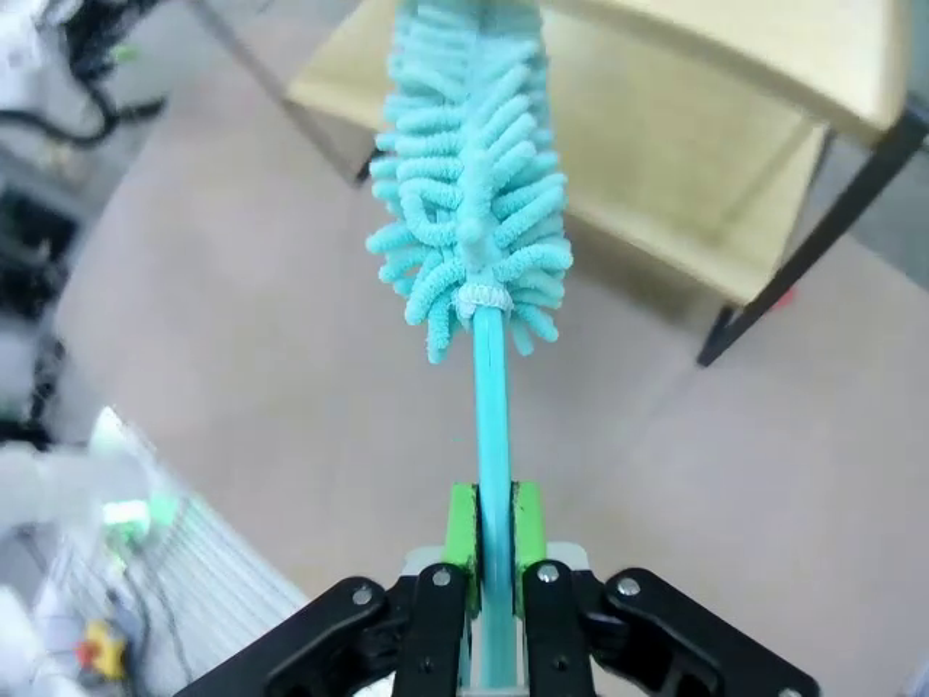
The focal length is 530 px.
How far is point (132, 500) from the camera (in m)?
0.694
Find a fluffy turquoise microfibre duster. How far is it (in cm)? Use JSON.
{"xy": [469, 180], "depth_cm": 15.4}
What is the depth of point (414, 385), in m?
0.497
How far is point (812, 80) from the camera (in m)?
0.116
